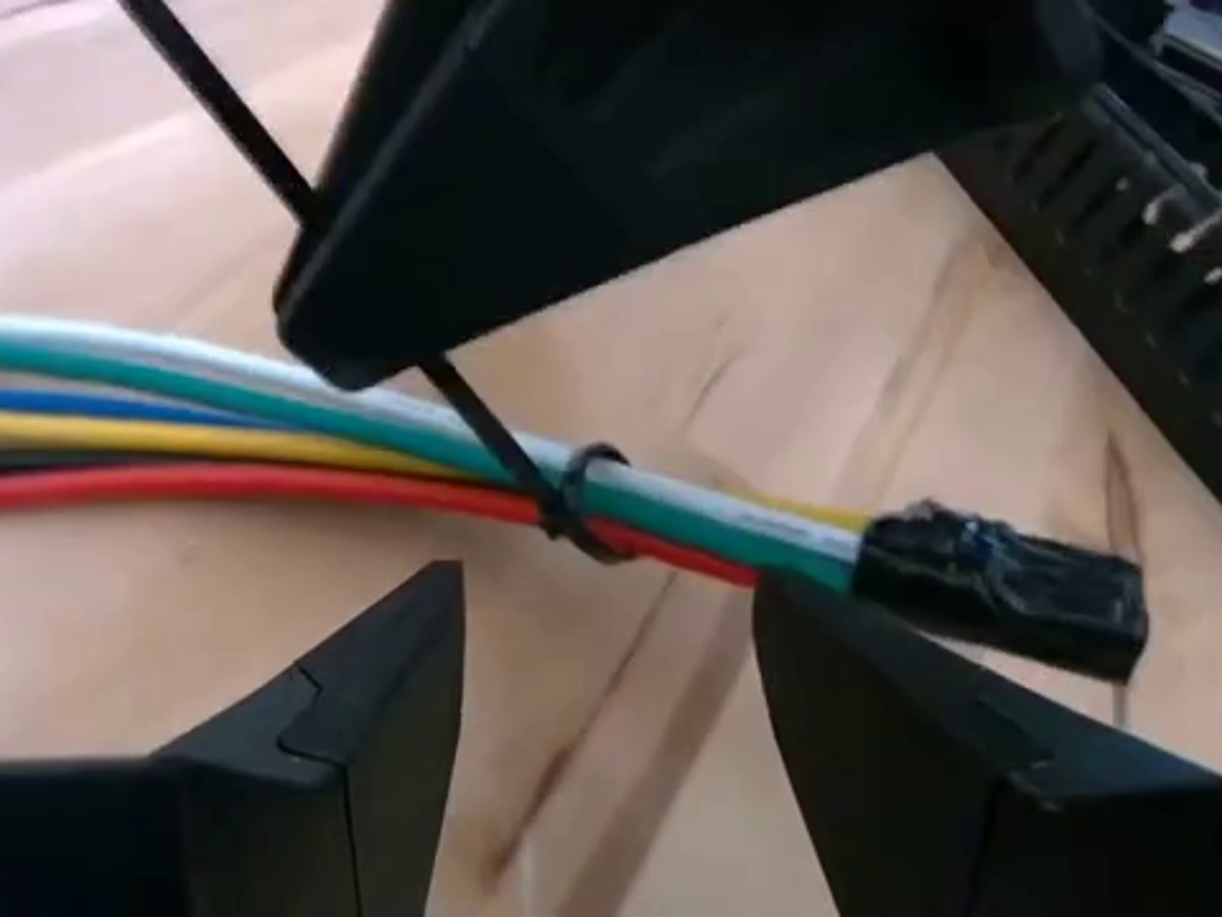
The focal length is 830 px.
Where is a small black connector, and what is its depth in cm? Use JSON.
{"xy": [1022, 594], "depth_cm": 10.6}
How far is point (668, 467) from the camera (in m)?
0.174
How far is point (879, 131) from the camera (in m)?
0.077
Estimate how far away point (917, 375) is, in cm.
21.6
